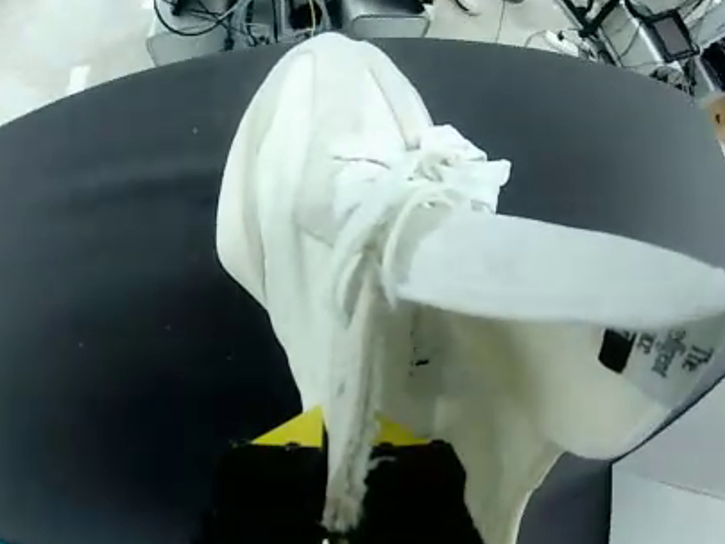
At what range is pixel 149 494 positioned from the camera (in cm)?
19.4

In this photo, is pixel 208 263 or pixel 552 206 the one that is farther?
pixel 552 206

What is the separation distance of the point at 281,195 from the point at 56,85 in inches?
63.14

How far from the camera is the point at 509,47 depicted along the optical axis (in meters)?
0.30

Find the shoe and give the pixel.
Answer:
[346, 244]

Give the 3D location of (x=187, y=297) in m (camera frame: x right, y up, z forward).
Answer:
(-0.112, -0.017, 0.224)

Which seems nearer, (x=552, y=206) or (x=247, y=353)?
(x=247, y=353)

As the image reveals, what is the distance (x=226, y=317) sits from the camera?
8.85 inches

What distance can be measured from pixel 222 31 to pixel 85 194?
0.81 meters

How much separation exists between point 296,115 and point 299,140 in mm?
12

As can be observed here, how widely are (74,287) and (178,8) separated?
88.0 cm

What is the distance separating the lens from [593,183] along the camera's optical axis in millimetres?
286

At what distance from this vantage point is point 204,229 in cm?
23.3

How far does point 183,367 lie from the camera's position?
0.21m

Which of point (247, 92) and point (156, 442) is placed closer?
point (156, 442)

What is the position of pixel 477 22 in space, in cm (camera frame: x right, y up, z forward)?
(49.6, 103.5, 127.1)

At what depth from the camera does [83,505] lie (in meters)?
0.18

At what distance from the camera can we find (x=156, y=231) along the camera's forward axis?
22.9cm
